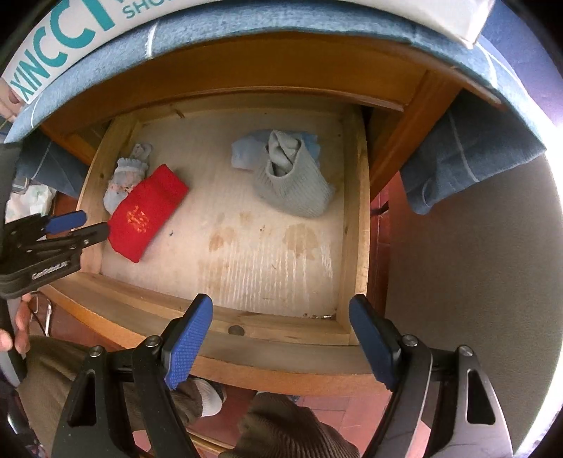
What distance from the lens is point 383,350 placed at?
0.07 metres

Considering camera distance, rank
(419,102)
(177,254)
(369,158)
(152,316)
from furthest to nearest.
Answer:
1. (177,254)
2. (369,158)
3. (152,316)
4. (419,102)

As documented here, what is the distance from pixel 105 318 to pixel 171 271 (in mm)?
130

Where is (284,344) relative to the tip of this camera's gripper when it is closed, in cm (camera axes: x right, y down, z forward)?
(0.2, 3.8, 1.3)

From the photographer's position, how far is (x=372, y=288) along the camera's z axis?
456 millimetres

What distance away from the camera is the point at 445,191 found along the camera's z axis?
0.13m

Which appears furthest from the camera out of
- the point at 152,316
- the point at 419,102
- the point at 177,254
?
the point at 177,254

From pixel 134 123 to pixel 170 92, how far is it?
0.762 ft

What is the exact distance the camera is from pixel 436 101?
9.0cm

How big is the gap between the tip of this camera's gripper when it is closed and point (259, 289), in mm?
99

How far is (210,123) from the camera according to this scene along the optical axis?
10.85 inches

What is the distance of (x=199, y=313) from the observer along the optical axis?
0.292 ft

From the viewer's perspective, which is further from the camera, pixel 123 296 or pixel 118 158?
pixel 118 158

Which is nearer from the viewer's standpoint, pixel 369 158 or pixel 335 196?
pixel 369 158

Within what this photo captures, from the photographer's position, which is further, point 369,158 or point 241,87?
point 369,158

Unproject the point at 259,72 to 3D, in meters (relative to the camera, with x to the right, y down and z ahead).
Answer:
(-0.013, -0.104, 0.105)

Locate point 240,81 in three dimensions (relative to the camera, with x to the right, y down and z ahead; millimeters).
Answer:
(-26, -104, 114)

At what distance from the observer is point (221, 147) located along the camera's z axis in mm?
265

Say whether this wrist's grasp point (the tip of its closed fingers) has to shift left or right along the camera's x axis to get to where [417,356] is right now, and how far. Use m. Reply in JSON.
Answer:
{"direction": "right", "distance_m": 0.047}

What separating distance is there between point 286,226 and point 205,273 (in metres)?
0.10

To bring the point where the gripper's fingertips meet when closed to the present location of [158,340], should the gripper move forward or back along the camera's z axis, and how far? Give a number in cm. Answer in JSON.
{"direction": "back", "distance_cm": 6.2}

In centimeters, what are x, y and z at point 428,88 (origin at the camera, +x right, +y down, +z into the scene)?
(8.9, -9.1, 8.3)

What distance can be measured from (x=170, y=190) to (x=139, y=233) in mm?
63

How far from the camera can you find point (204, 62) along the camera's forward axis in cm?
9.5

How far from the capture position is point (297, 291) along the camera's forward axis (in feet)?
0.72

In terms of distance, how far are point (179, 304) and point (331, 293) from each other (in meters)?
0.15

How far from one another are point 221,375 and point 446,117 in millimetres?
218
